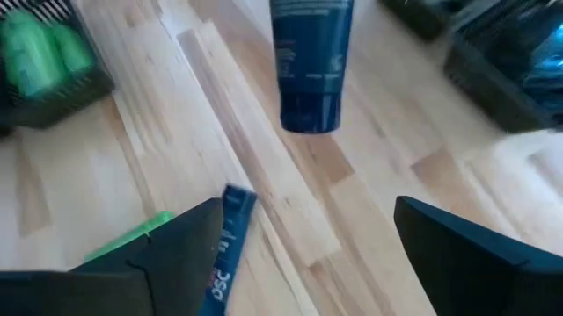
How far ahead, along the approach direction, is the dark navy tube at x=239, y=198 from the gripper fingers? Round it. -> 5 in
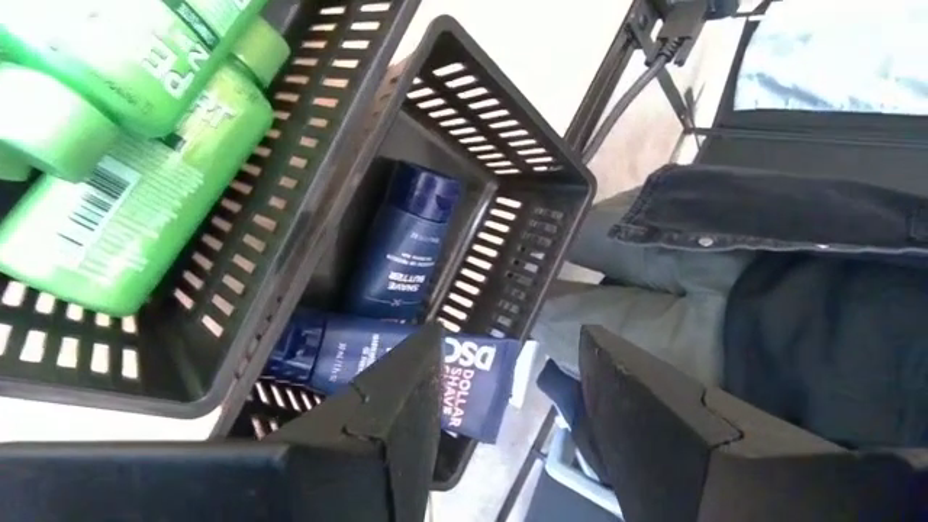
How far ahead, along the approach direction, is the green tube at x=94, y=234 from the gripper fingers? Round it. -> 1 in
